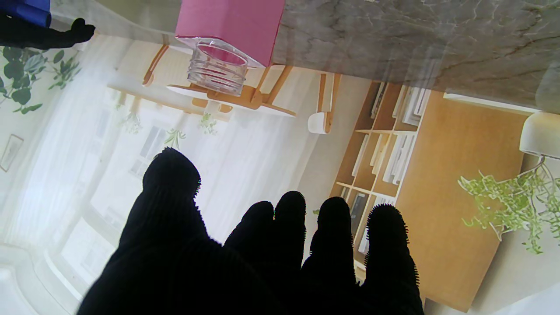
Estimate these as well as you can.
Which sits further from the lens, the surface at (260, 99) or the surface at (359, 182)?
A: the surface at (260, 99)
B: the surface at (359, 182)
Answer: A
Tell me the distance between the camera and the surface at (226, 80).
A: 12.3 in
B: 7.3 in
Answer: B
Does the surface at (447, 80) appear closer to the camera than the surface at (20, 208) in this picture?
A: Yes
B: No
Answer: A
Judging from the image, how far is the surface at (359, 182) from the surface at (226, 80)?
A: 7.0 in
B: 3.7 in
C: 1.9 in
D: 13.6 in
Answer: D
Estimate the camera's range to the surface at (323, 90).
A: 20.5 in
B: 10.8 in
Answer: A
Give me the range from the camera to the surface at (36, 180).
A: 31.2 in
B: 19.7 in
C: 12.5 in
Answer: A
